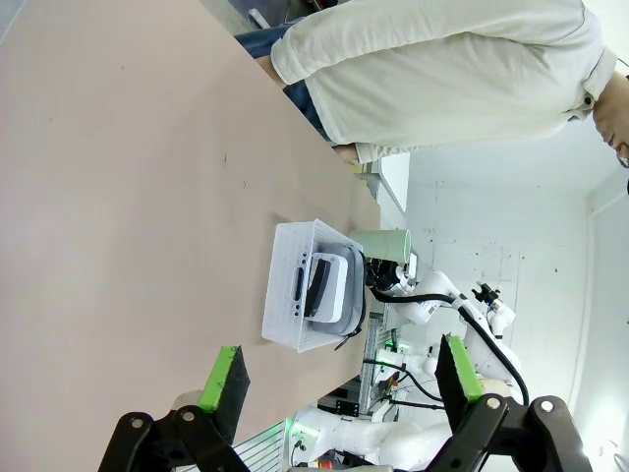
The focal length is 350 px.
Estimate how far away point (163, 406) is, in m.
0.371
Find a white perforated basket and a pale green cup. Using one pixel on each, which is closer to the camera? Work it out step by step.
White perforated basket: at (298, 240), depth ≈ 57.6 cm
Pale green cup: at (389, 245), depth ≈ 88.8 cm
Depths: 57.6 < 88.8
Closer: white perforated basket
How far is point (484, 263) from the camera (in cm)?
342.6
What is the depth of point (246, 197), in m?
0.505
